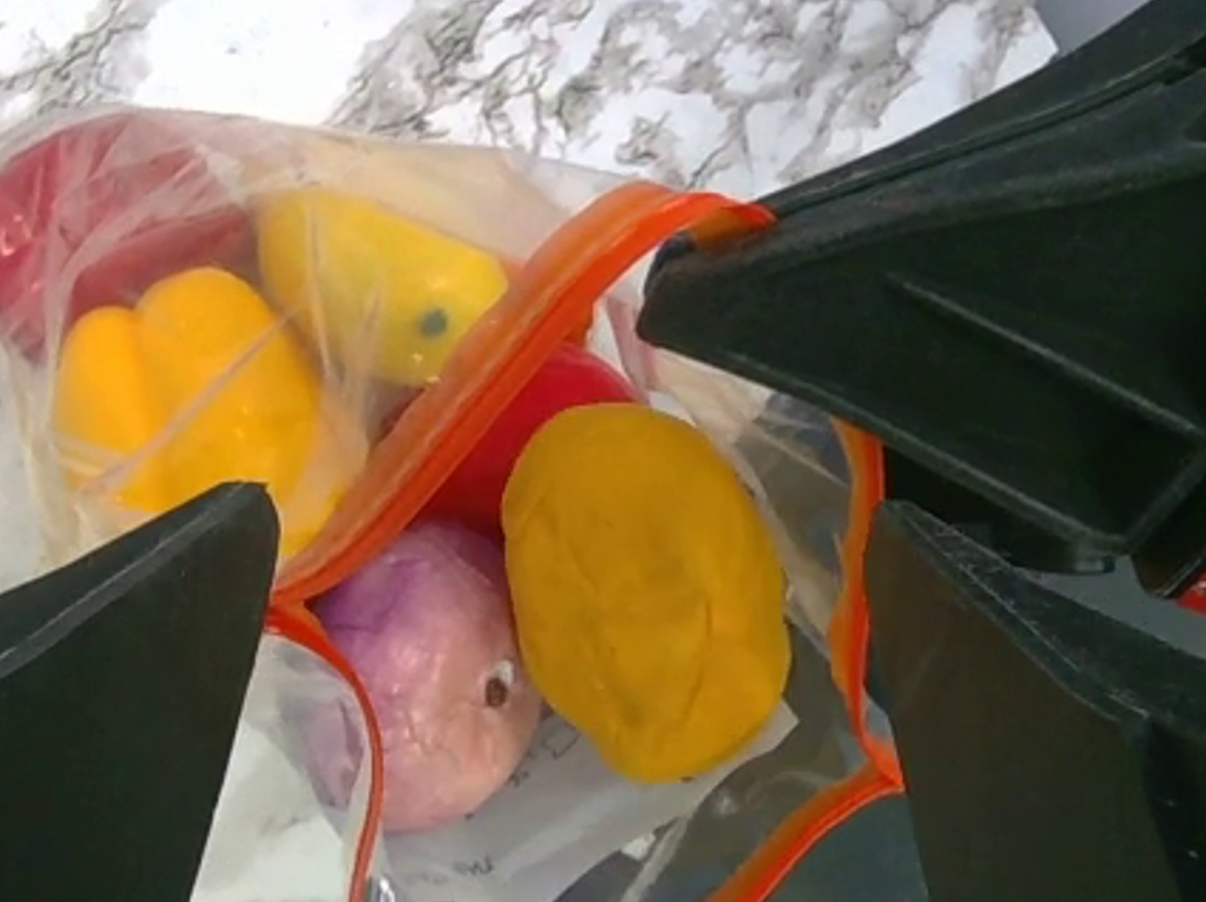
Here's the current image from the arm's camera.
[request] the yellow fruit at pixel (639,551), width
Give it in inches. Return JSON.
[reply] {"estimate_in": 2.4}
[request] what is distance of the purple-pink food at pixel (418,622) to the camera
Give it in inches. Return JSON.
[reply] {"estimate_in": 9.9}
